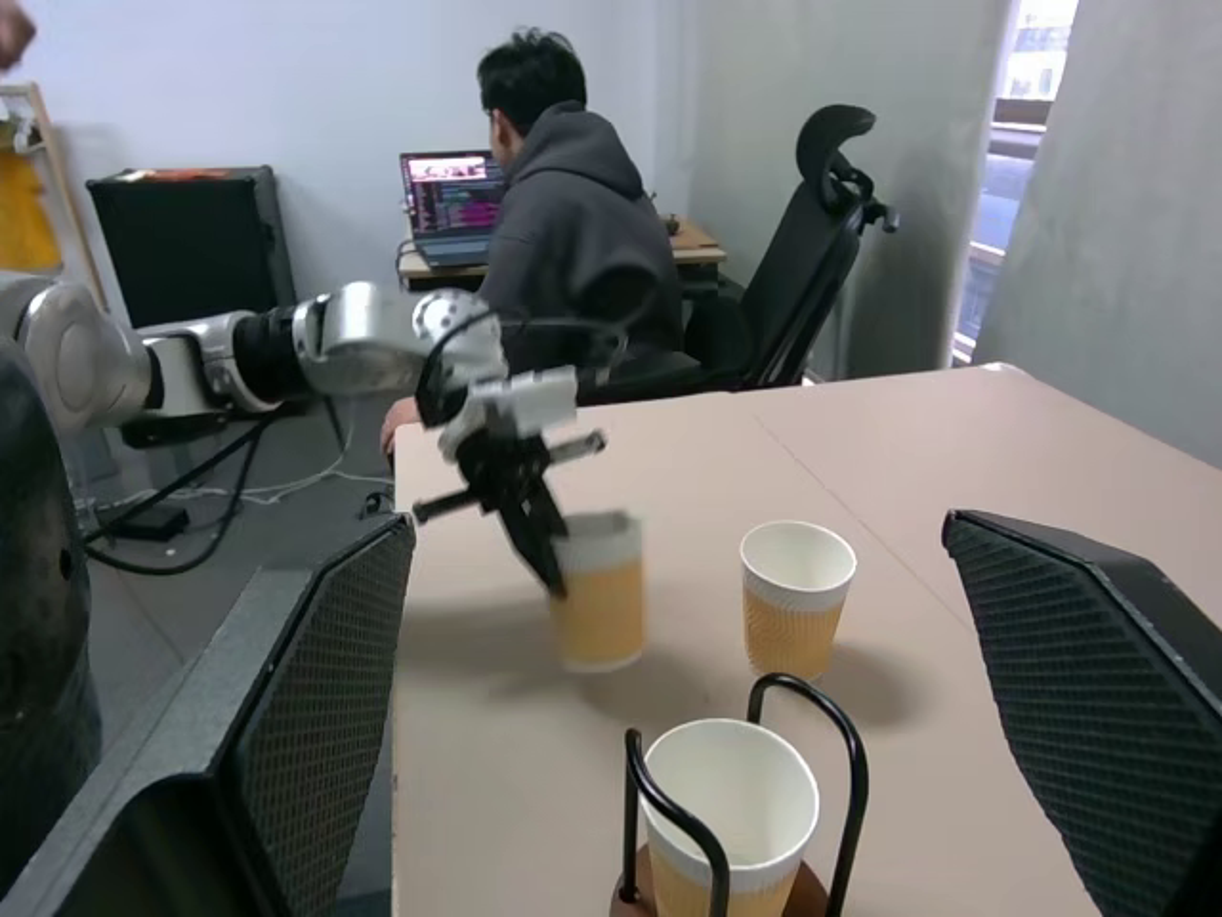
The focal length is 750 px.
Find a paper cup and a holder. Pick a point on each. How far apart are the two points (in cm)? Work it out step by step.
Paper cup: at (799, 564), depth ≈ 49.2 cm
Holder: at (642, 784), depth ≈ 26.9 cm
Offset across the image ≈ 12.4 cm
Depth offset = 49.2 − 26.9 = 22.3 cm
Straight-line distance = √(offset across the image² + depth offset²) = √(12.4² + 22.3²) = 25.5 cm
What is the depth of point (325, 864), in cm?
7.1
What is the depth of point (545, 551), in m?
0.434
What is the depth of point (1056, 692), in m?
0.080
